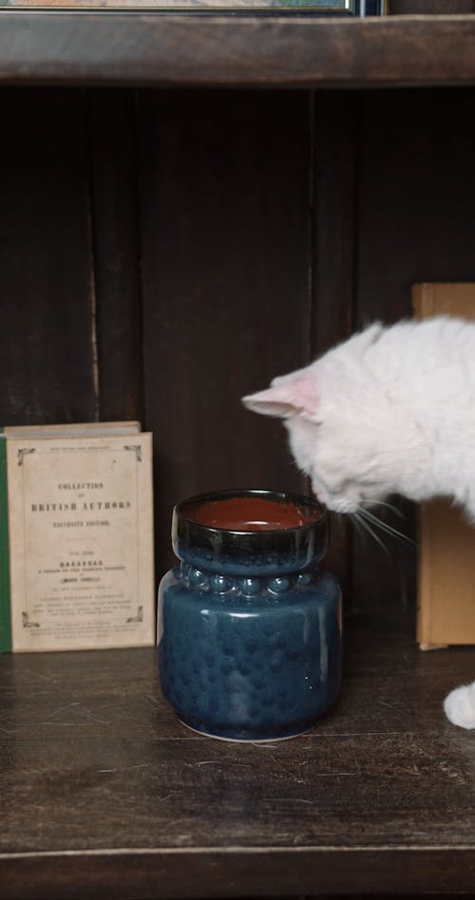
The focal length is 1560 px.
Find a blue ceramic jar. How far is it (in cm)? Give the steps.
Pixel: (249, 616)
Edges: (249, 491), (251, 740)
Size in pixels = sqrt((251 - 249)^2 + (740 - 491)^2) = 249 px
Real size: about 14.0 cm
Depth = focal length * real size / size in pixels = 1560 * 14.0 / 249 = 87.7 cm
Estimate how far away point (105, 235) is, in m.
1.03
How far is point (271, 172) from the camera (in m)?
1.04
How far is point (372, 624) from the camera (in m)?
1.07
